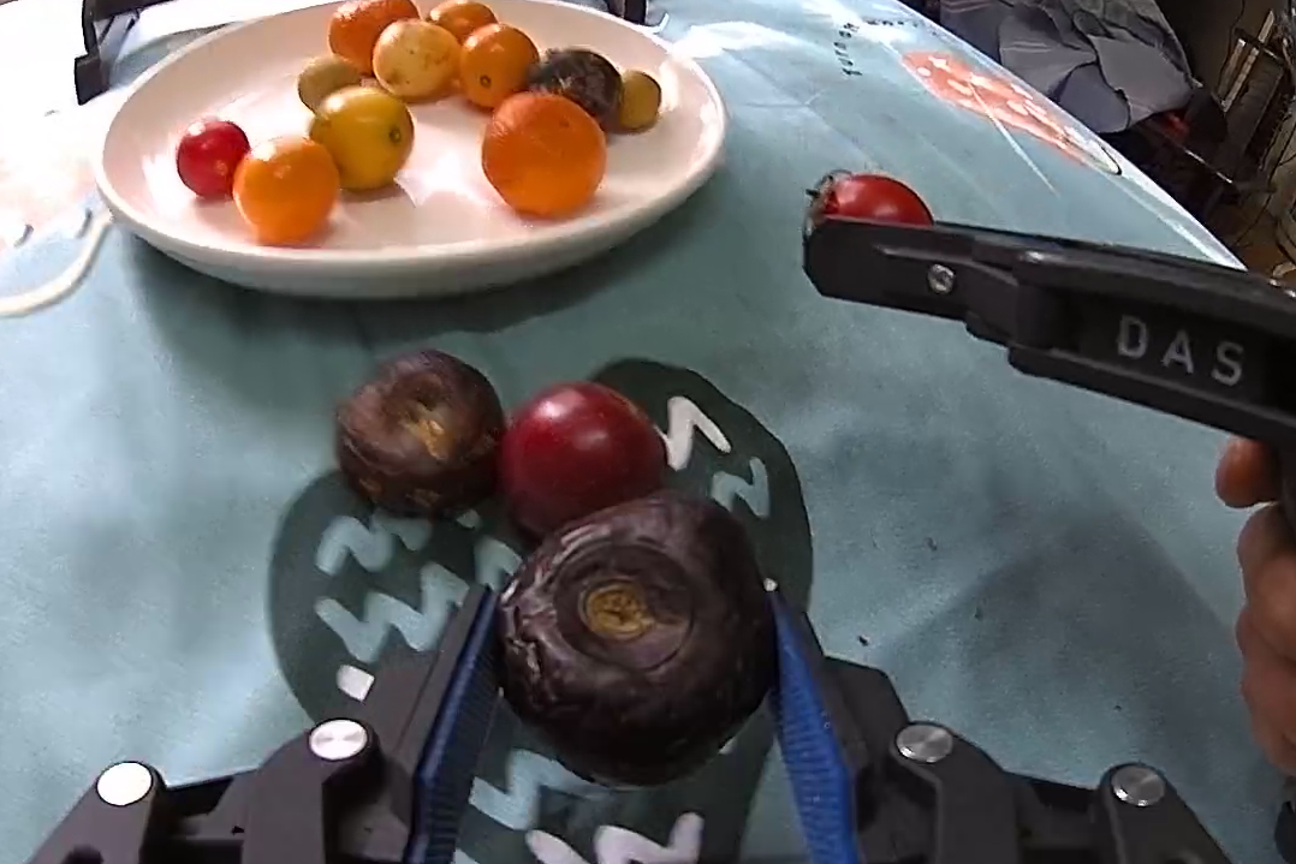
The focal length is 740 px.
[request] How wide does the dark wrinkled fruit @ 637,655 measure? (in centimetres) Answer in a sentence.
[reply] The width across the dark wrinkled fruit @ 637,655 works out to 4.2 cm.
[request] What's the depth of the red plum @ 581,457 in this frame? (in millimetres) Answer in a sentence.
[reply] The estimated depth of the red plum @ 581,457 from the camera is 162 mm.
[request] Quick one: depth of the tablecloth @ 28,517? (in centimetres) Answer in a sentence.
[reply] In this image, the depth of the tablecloth @ 28,517 is roughly 14.8 cm.
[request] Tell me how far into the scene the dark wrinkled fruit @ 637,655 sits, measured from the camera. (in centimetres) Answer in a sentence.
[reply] From the viewpoint of this photo, the dark wrinkled fruit @ 637,655 is 10.1 cm away.
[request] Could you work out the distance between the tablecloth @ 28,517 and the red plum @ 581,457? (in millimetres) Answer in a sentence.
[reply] The red plum @ 581,457 lies at a distance from the tablecloth @ 28,517 of about 152 mm.
